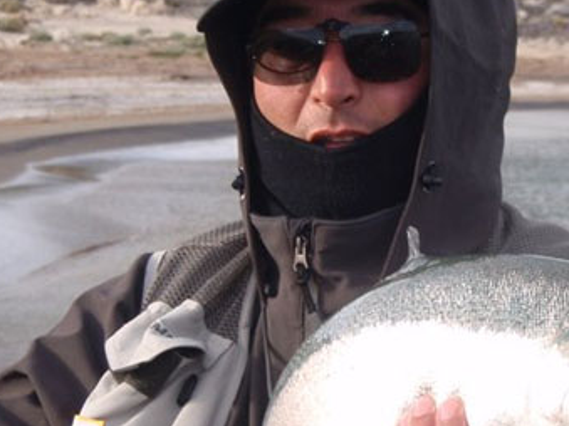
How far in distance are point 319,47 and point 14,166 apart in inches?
395

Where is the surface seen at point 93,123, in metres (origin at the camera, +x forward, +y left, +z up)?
(15.92, 1.88, 0.88)

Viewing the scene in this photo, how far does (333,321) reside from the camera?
88.5 inches

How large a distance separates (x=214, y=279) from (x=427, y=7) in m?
0.61

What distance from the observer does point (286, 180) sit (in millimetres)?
2847

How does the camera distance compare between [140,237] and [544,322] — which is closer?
[544,322]

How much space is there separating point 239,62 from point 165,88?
1572cm

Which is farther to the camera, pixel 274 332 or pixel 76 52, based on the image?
pixel 76 52

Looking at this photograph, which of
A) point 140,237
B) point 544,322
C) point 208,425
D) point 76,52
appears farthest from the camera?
point 76,52

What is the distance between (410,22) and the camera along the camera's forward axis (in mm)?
2759

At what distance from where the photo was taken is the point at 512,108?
19.4m

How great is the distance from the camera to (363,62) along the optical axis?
9.02 ft

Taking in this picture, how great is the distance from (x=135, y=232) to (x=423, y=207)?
7.45 metres

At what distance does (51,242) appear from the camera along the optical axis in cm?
947

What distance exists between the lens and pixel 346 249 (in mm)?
2716

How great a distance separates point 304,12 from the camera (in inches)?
113

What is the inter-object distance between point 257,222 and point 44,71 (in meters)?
16.4

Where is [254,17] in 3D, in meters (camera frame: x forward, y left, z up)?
(3.01, 0.06, 0.37)

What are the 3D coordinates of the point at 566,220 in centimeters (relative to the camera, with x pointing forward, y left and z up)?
(1088, -193, -5)

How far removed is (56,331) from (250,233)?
37cm

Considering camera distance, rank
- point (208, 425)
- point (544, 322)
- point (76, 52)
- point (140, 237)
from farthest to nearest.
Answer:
1. point (76, 52)
2. point (140, 237)
3. point (208, 425)
4. point (544, 322)

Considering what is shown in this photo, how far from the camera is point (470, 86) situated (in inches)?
109
